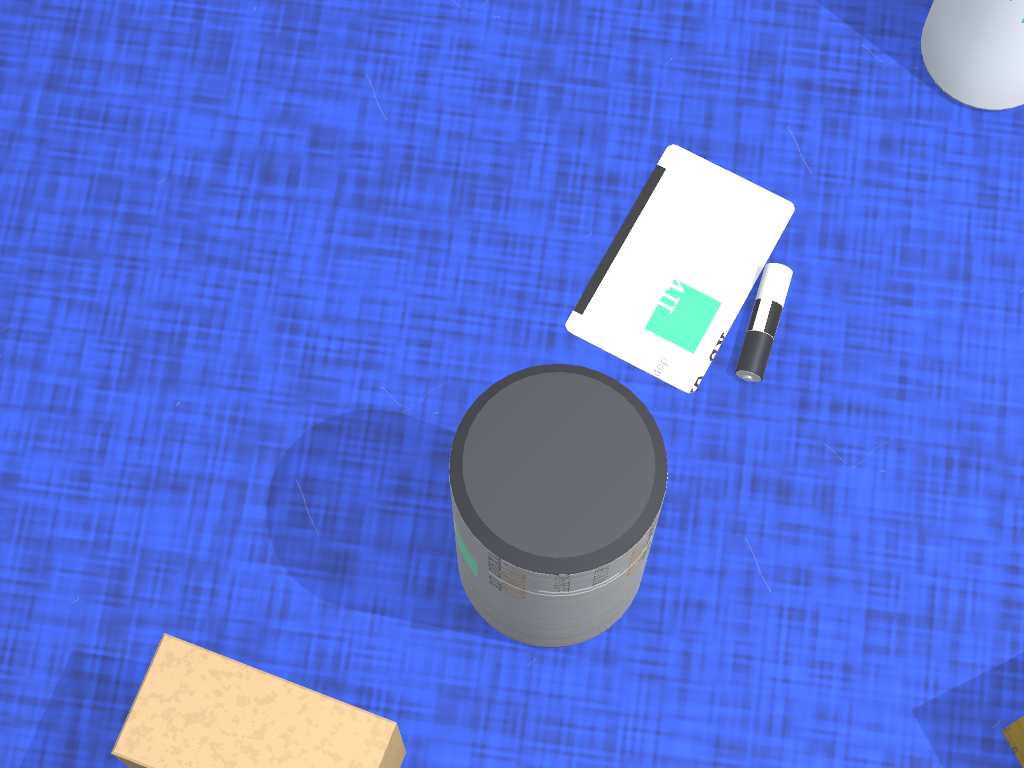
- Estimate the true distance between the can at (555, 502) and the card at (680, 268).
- about 17.9 centimetres
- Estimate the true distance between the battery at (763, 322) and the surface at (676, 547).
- about 8.9 centimetres
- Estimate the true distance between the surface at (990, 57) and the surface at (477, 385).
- about 22.1 centimetres
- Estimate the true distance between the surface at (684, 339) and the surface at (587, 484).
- about 15.6 centimetres
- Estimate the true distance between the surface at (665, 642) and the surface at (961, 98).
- about 23.8 centimetres
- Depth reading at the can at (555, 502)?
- about 61.7 centimetres
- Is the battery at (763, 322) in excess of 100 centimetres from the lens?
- no
